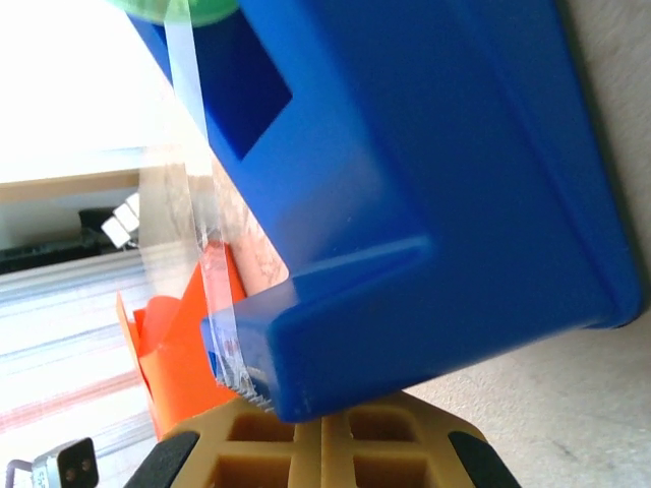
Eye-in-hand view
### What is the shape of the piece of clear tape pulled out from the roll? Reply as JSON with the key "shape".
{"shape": "long, thin, flat strip"}

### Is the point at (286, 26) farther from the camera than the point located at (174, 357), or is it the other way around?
point located at (174, 357)

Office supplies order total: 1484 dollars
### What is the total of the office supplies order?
1484 dollars

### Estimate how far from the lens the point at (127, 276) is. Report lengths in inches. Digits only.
34.4

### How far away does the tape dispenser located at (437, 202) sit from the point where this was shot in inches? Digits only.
2.1

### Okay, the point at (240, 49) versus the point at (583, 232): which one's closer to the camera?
point at (583, 232)

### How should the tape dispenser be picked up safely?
Grip it by its solid plastic body, keeping clear of the serrated cutting edge and the sticky tape.

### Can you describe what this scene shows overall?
A glossy plastic tape dispenser fills much of the view, with clear tape stretched across to its cutting edge. Tan gripper fingers are at the bottom edge, and a bright orange object sits behind the dispenser. The background is brightly lit and partly washed out.

